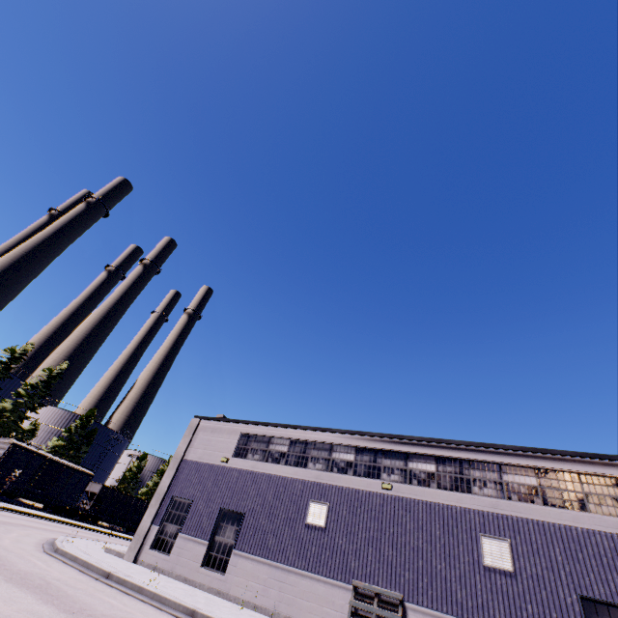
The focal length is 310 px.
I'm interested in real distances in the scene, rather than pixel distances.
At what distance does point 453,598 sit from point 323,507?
582 centimetres

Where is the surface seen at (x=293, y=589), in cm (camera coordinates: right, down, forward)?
(-67, 1183, 1303)

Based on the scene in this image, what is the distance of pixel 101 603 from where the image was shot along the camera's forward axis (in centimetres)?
863

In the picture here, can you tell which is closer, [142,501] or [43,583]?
[43,583]

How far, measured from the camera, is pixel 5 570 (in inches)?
349

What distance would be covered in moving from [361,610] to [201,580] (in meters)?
7.59

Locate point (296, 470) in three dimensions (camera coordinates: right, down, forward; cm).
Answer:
(-64, 856, 1636)

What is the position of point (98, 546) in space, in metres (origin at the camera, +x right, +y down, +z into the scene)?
(-13.00, 14.67, 19.12)

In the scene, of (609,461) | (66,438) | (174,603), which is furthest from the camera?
(66,438)

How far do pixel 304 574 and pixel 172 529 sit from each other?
26.2ft

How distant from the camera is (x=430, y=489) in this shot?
45.1ft

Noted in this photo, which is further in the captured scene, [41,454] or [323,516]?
[41,454]

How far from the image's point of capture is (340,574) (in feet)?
42.1

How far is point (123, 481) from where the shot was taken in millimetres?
57656

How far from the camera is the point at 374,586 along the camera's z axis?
1204 cm

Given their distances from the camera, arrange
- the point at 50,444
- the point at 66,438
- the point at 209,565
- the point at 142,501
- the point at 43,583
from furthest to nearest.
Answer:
the point at 66,438, the point at 50,444, the point at 142,501, the point at 209,565, the point at 43,583

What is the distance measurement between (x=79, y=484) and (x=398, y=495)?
42.6 m

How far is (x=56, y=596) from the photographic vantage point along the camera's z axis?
7.99m

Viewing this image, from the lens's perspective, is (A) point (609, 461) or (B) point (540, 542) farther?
(A) point (609, 461)

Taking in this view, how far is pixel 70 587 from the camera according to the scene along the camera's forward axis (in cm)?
920

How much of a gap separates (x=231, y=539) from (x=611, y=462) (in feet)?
55.9

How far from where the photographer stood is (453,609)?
1105cm

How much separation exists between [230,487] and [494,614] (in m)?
12.5
